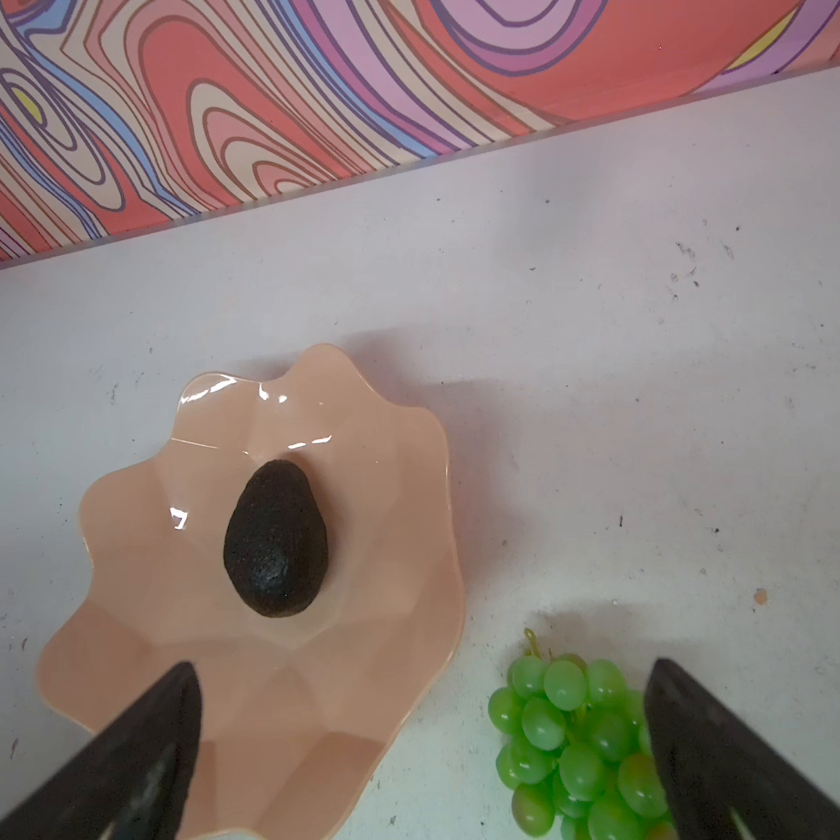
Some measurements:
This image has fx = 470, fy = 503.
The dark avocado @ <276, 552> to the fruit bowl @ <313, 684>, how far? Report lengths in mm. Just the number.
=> 74
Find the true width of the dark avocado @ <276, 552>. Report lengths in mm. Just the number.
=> 60
